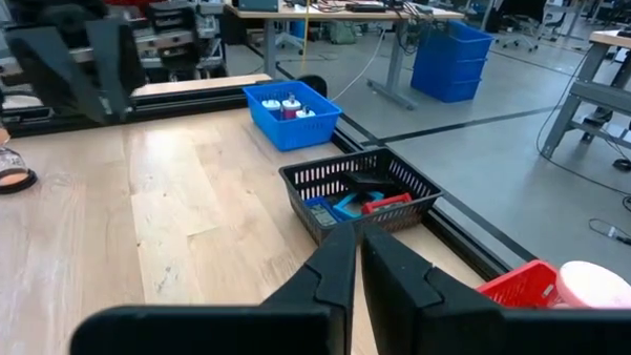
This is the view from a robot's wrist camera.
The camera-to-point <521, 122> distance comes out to 2.8m.
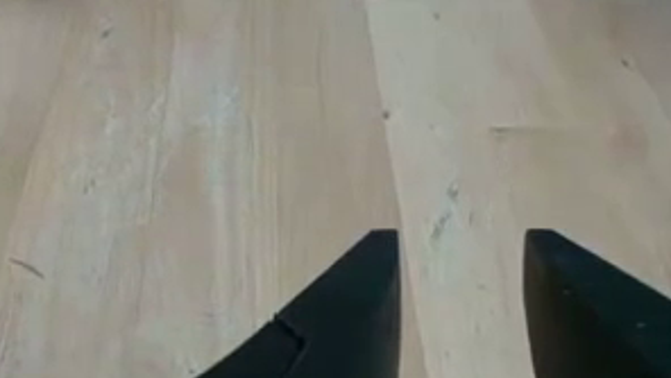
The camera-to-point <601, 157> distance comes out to 0.3m.
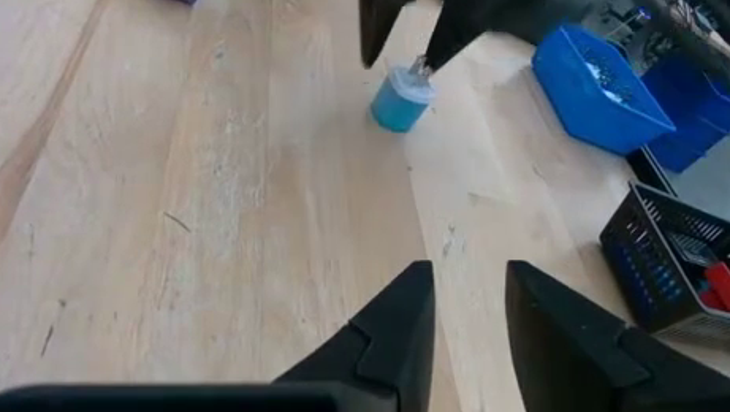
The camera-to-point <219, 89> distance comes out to 0.3m.
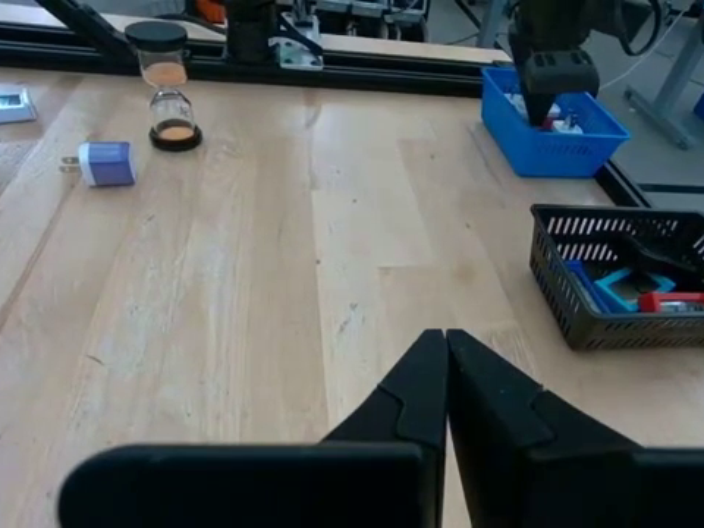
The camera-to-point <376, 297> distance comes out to 0.3m.
